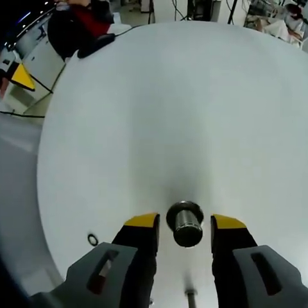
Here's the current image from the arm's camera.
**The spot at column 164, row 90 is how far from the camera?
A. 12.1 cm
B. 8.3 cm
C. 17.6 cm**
C. 17.6 cm

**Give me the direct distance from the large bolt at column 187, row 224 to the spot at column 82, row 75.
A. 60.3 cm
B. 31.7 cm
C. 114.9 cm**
B. 31.7 cm

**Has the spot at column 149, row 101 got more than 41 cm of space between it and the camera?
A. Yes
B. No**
B. No

